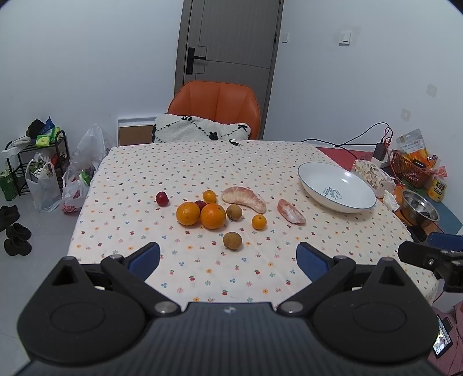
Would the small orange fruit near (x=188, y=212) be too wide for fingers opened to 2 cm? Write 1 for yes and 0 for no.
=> 1
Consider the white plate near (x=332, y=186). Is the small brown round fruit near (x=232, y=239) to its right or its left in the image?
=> left
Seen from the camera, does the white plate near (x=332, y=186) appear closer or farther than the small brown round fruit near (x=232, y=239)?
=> farther
